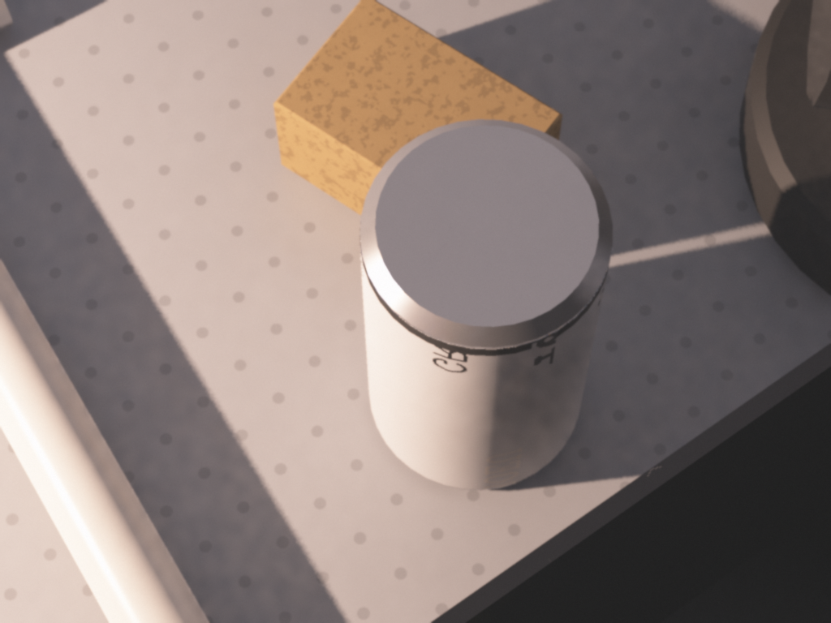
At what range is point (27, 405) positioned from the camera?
0.61 meters

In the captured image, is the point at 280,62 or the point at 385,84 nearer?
the point at 385,84

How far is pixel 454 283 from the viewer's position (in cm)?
52.1

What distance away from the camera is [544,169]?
0.53 metres

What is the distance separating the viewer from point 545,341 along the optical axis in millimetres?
524

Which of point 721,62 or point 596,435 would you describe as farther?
point 721,62

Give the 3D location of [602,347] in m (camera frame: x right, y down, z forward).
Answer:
(0.059, 0.011, 0.646)

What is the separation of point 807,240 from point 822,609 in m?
0.11

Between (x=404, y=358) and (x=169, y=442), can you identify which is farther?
(x=169, y=442)

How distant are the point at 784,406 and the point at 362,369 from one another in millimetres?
205

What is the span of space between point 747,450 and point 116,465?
0.21m

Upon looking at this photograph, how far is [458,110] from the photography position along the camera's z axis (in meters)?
0.63

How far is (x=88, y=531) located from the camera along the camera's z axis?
1.957ft

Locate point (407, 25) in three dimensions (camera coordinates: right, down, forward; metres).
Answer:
(-0.002, -0.090, 0.644)

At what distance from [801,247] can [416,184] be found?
0.537 feet

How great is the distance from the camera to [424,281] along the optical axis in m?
0.52

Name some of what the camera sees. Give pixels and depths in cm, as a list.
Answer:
- can (481,299): 51.9 cm

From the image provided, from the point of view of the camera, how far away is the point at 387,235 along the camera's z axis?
0.53m
